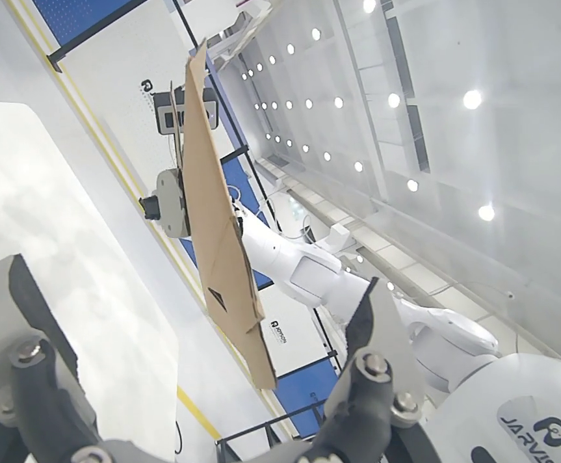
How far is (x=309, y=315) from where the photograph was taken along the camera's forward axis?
382.5cm

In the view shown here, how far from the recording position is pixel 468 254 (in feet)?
16.930

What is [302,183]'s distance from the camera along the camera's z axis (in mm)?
7519

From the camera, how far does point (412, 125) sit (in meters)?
5.138

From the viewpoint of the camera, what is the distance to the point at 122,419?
367mm

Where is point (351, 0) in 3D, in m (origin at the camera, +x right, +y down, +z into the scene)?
(0.990, -3.274, 4.897)

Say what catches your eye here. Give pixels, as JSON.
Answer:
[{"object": "carton", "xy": [214, 228]}]

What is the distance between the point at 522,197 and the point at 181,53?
160.23 inches

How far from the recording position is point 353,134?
6234mm

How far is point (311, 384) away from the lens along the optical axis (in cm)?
382.4

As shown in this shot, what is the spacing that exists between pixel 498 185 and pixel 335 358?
289.3 cm

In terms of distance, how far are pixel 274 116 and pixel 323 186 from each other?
1920 millimetres

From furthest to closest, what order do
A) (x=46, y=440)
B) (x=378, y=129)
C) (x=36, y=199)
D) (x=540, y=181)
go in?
(x=378, y=129), (x=540, y=181), (x=36, y=199), (x=46, y=440)

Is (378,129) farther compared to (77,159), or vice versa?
(378,129)

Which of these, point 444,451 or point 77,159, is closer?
point 444,451

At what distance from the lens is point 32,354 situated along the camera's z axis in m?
0.062

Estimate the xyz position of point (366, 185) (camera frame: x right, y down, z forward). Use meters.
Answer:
(1.633, -0.888, 6.660)

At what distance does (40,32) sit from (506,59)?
441.6 cm
